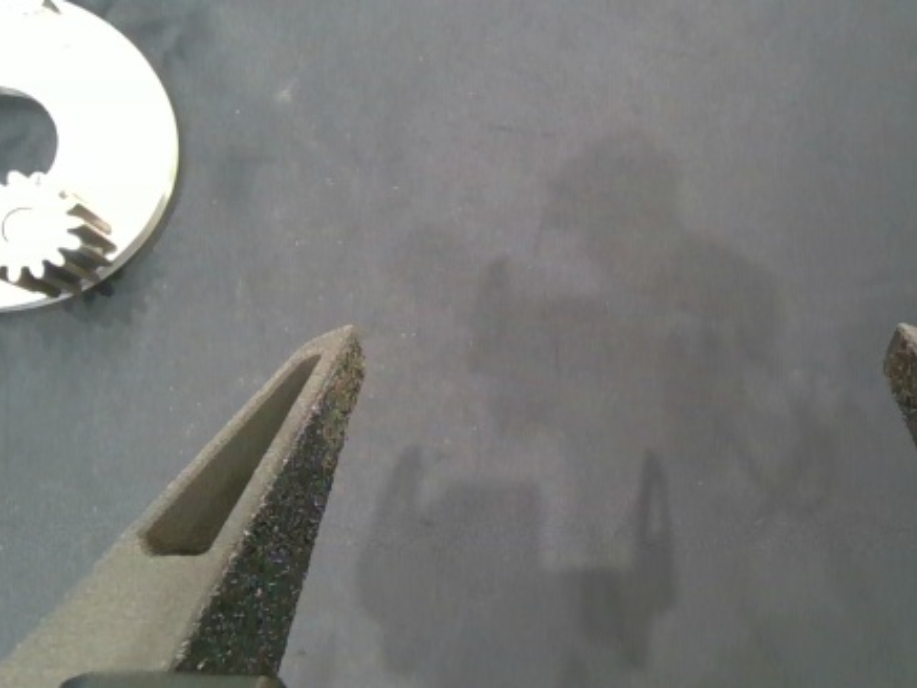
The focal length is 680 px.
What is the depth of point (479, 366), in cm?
29.0
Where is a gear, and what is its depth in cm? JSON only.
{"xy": [45, 248], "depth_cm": 23.8}
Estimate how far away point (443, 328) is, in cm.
29.1
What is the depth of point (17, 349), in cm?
26.9
